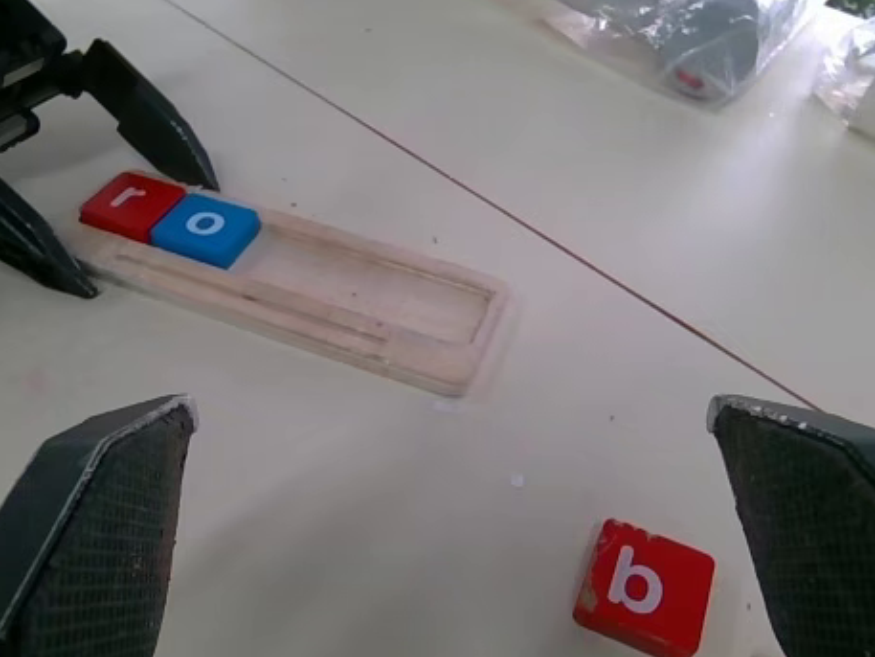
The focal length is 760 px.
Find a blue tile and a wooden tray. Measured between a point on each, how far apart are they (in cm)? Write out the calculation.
Blue tile: pixel (207, 230), depth ≈ 26.8 cm
Wooden tray: pixel (399, 315), depth ≈ 26.2 cm
Gap in the image plane ≈ 7.4 cm
Depth gap = 26.8 − 26.2 = 0.6 cm
Distance = √(gap in the image plane² + depth gap²) = √(7.4² + 0.6²) = 7.4 cm
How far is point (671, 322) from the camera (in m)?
0.28
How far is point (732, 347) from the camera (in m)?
0.27
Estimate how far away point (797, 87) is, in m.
0.43
